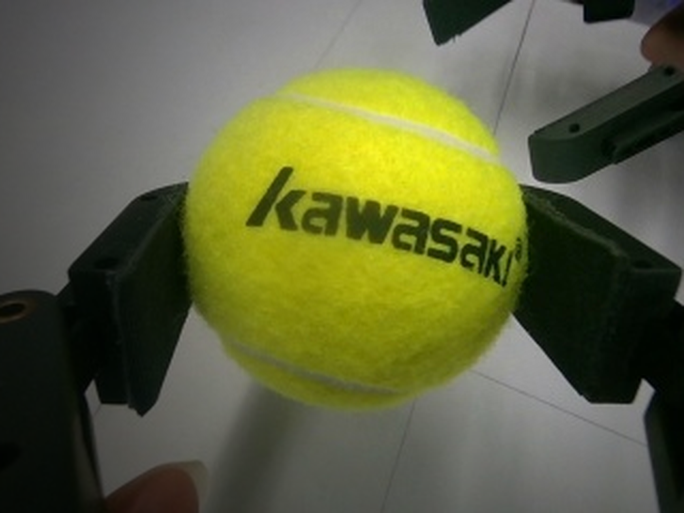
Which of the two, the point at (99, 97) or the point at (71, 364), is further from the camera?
the point at (99, 97)
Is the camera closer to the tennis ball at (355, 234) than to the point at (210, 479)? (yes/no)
yes
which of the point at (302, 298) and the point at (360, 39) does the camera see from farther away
the point at (360, 39)
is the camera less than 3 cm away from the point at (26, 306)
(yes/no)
no
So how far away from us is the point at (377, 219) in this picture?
6.1 cm
